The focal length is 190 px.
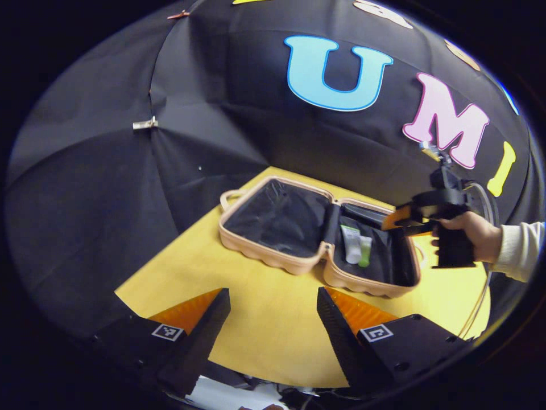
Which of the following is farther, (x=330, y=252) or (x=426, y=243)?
(x=426, y=243)

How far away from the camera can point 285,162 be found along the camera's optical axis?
0.713 metres

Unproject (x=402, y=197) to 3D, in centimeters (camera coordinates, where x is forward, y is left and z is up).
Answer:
(59.3, -51.5, 3.5)

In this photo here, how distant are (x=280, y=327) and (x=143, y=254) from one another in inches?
24.40

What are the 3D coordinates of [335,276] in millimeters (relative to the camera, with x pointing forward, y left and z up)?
(307, -119, -153)

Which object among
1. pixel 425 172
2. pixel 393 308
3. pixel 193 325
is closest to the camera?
pixel 193 325

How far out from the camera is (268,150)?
697 mm

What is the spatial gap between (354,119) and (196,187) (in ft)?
2.111

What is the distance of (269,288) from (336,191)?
0.505 m

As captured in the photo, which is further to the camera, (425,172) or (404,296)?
(425,172)

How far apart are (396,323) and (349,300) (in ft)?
0.163

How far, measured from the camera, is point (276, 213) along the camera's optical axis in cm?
45.9

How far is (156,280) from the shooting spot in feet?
0.959

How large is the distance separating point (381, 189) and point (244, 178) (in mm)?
578

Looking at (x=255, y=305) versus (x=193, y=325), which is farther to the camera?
(x=255, y=305)

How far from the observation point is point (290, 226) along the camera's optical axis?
1.399 feet

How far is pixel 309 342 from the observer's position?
0.235m

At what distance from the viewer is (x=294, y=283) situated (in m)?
0.347

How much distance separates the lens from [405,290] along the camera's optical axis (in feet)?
0.841

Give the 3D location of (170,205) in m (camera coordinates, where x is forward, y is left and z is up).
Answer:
(0.645, 0.407, 0.000)

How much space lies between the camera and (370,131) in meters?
0.477

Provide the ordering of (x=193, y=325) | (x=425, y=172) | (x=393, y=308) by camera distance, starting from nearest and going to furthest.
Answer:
(x=193, y=325) < (x=393, y=308) < (x=425, y=172)

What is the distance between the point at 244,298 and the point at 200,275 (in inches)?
4.14
